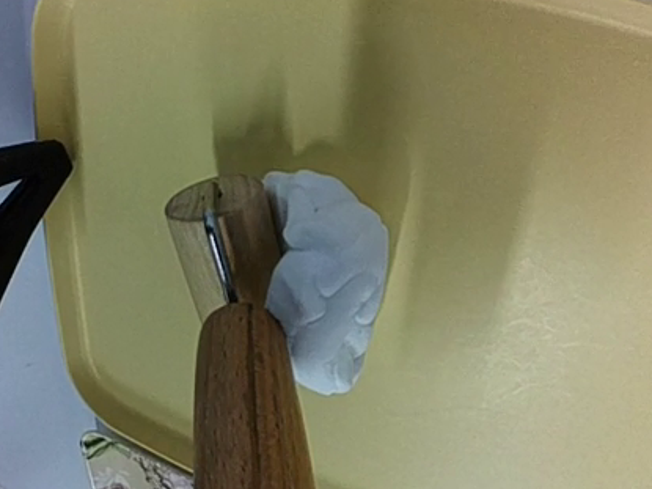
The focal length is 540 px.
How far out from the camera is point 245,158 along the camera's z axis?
17.1cm

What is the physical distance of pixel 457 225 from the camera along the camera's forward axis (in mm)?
153

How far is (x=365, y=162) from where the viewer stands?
0.156m

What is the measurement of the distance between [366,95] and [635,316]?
10.1 cm

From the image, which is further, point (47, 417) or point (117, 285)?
point (47, 417)

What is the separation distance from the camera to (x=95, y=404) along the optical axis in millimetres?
253

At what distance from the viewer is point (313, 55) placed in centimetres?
14.9

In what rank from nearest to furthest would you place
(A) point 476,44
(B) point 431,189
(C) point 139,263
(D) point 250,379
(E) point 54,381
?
(D) point 250,379
(A) point 476,44
(B) point 431,189
(C) point 139,263
(E) point 54,381

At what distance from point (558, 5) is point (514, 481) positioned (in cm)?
15.8

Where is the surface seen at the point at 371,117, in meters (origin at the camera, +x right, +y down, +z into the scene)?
(0.013, -0.036, 0.150)

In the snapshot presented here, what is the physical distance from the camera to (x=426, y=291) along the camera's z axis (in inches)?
6.48

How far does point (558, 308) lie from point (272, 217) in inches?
3.46

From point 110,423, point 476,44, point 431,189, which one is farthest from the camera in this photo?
point 110,423

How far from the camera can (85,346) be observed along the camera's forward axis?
246mm

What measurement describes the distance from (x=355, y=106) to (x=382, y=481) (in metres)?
0.145

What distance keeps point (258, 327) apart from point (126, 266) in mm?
111

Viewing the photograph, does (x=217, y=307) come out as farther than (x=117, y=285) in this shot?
No

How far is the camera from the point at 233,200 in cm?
14.6

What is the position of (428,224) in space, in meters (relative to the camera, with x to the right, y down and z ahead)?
(0.030, -0.006, 0.156)

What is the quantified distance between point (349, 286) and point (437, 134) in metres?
0.048

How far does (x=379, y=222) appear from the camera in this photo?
0.502 feet

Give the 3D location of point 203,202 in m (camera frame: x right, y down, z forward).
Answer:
(-0.034, -0.012, 0.146)

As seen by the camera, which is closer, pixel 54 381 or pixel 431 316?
pixel 431 316
